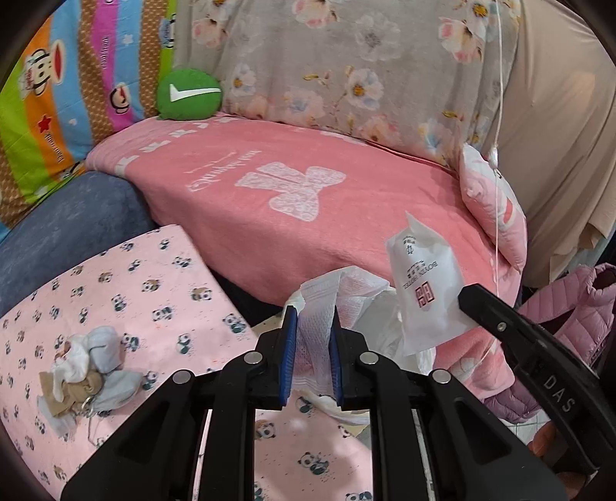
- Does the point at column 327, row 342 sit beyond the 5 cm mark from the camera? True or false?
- True.
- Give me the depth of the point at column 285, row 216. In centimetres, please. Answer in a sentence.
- I'd say 46.5 cm.
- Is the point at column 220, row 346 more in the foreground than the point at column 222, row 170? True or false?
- True.
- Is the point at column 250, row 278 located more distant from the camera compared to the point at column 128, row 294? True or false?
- True.
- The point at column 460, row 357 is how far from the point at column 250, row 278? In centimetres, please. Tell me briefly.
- Roughly 53.5 cm in a straight line.
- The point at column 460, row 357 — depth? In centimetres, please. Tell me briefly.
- Estimated at 43.4 cm.
